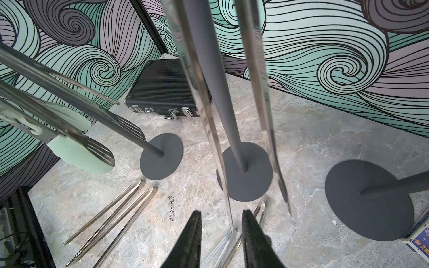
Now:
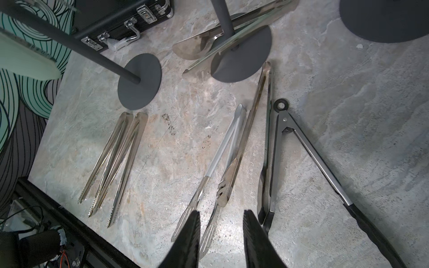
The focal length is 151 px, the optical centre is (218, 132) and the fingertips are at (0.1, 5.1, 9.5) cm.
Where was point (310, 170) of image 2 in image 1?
out of view
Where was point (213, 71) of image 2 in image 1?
[221, 181]
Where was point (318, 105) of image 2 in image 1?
[294, 258]
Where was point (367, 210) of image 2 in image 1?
out of view
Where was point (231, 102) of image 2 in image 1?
[227, 217]
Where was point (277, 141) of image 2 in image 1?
out of view
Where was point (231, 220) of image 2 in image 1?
out of view
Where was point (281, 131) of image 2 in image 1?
out of view
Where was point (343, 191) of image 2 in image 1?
out of view
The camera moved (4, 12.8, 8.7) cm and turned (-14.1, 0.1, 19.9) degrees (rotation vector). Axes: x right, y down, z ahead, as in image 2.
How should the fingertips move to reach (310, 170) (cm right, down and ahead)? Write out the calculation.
In image 1: out of view, so can't triangulate
Depth ≈ 22.8 cm
Right of the camera ≈ 13.9 cm
Down from the camera ≈ 5.3 cm
From the fingertips = (right, down, depth) − fingertips = (13.9, 5.3, 22.8) − (0.1, 5.1, 9.5) = (13.8, 0.2, 13.3) cm
Is that point where the fingertips would close? no
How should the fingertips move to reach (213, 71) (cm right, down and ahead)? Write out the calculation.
In image 1: (221, 181)
Lens distortion: small, but non-square pixels can throw off triangulation
Depth ≈ 30.3 cm
Right of the camera ≈ -0.9 cm
Down from the camera ≈ -11.5 cm
From the fingertips = (right, down, depth) − fingertips = (-0.9, -11.5, 30.3) − (0.1, 5.1, 9.5) = (-1.0, -16.6, 20.8) cm
Is that point where the fingertips would close? no
